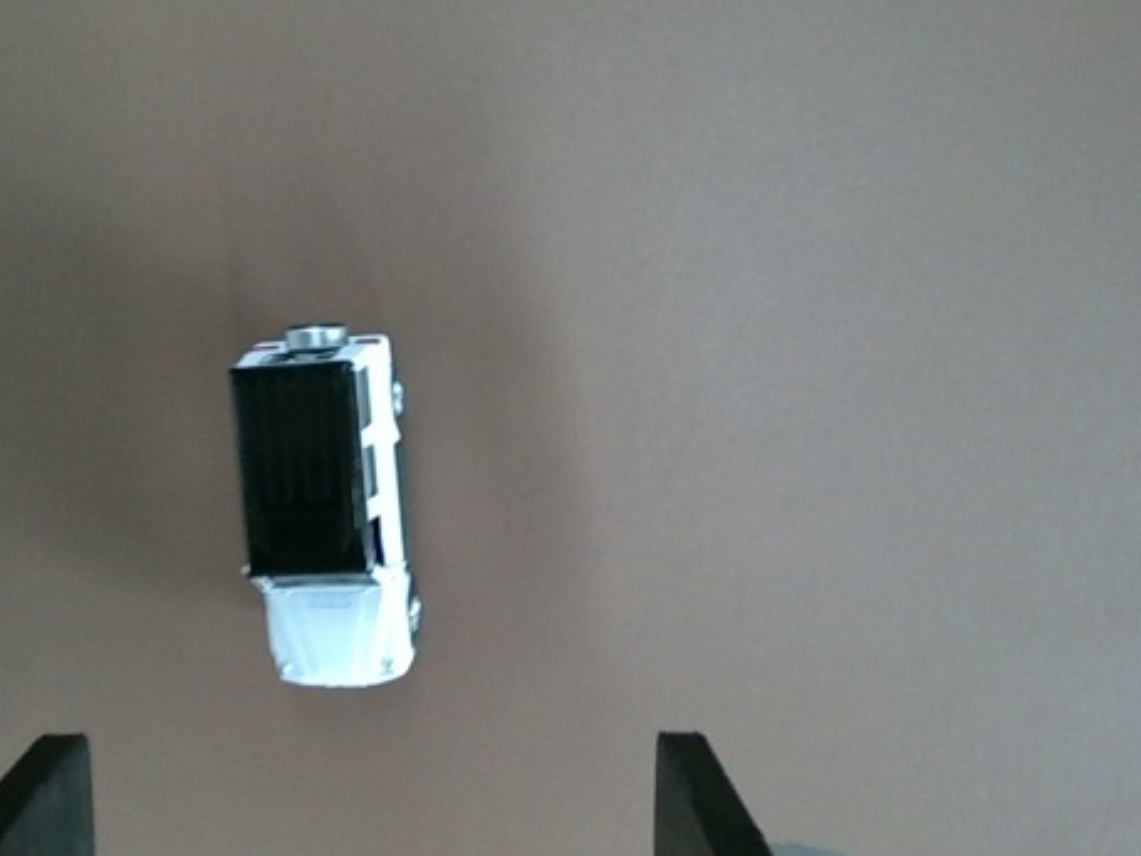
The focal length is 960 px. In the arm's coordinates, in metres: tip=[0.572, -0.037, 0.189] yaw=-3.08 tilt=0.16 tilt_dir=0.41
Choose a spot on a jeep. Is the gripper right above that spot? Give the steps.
Jeep: pixel (320, 503)
Spot straight below the gripper: (486, 484)
Gap right in the picture ≈ -0.049 m
Gap up in the picture ≈ 0.005 m
Picture right, in the arm's axes = (cos(yaw), sin(yaw)) = (cos(-3.08), sin(-3.08)) = (-0.998, -0.062)
Picture up, in the arm's axes = (-sin(yaw), cos(yaw)) = (0.062, -0.998)
Move = gap right × picture right + gap up × picture up = -0.049 × (-0.998, -0.062) + 0.005 × (0.062, -0.998) = (0.049, -0.002) m
Target = tip + move = (0.572, -0.037) + (0.049, -0.002) = (0.621, -0.039) m
Length of the move = √(0.049² + (-0.002)²) = 0.049 m
Lined up (within 0.02 m)? 0.049 ≥ 0.02, so no
